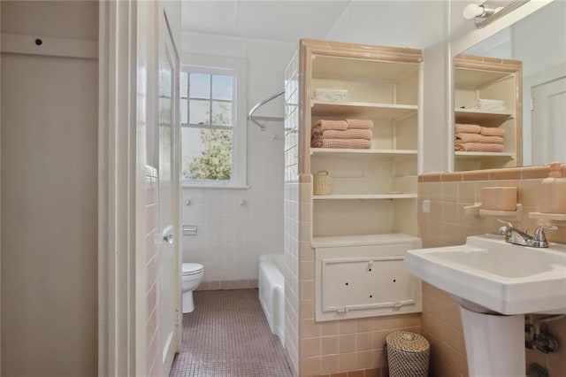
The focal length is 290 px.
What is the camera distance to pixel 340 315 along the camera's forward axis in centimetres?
173

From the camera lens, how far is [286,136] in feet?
7.00

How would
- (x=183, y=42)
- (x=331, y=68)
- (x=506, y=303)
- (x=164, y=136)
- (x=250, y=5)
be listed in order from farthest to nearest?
1. (x=183, y=42)
2. (x=250, y=5)
3. (x=331, y=68)
4. (x=164, y=136)
5. (x=506, y=303)

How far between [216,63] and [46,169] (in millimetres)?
2758

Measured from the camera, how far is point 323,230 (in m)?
2.04

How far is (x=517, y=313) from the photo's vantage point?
0.78 m

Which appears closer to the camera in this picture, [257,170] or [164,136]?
[164,136]

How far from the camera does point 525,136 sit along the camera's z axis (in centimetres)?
124

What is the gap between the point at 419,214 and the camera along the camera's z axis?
186cm

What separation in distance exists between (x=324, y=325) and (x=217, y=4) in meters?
2.82

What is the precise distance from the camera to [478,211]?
1.36 metres

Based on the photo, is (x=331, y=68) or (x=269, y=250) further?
(x=269, y=250)

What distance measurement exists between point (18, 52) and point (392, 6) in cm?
213

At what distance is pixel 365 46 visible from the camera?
5.88 feet

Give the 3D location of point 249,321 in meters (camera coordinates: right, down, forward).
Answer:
(-0.29, 1.16, 2.48)

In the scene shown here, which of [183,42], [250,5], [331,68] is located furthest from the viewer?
[183,42]

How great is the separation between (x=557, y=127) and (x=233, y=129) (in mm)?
2787

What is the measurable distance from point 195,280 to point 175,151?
124cm

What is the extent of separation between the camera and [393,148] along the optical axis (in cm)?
213

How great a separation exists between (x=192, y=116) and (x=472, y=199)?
2.85m

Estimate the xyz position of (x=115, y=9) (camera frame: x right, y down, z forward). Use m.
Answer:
(-0.46, -0.50, 0.79)

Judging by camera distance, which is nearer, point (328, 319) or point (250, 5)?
point (328, 319)

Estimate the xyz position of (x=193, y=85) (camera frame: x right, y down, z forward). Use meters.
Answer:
(-1.03, -1.19, 3.29)
